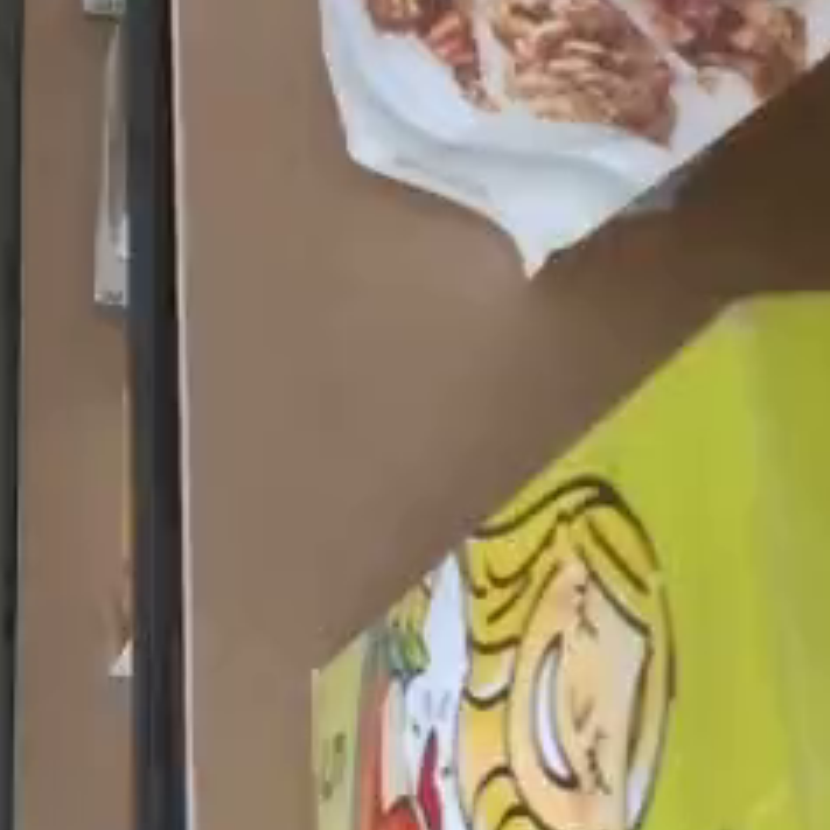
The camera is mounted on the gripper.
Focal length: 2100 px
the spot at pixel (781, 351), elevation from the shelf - 15.0 cm
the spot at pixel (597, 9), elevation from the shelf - 6.6 cm
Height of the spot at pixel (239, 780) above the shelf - 0.0 cm
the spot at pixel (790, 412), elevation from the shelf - 15.0 cm
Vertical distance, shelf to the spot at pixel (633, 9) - 7.1 cm
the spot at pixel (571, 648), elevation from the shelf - 10.4 cm
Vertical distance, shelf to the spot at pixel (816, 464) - 15.0 cm
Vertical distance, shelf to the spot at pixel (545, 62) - 5.2 cm
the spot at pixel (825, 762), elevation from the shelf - 14.9 cm
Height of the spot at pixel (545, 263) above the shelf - 0.0 cm
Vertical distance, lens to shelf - 29.8 cm
